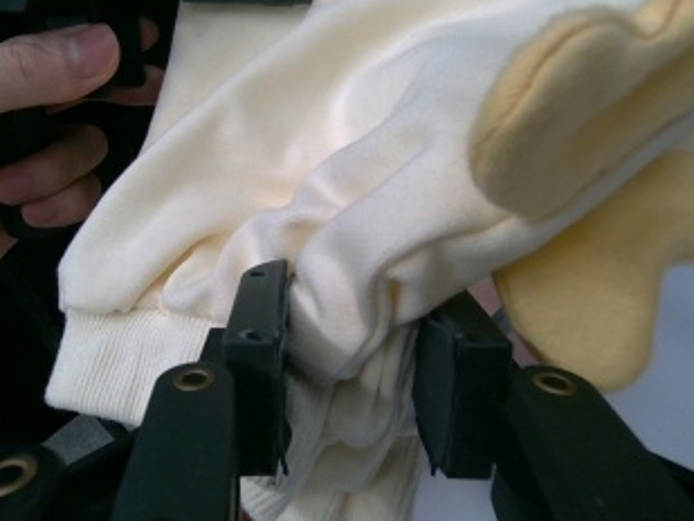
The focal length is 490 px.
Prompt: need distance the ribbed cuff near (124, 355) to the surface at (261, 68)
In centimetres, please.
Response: A string stretched from the ribbed cuff near (124, 355) to the surface at (261, 68) would measure 8.8 centimetres.

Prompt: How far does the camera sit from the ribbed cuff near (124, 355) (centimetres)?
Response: The camera sees the ribbed cuff near (124, 355) at a depth of 12.7 centimetres.

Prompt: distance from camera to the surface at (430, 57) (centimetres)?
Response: The surface at (430, 57) has a depth from the camera of 9.3 centimetres.

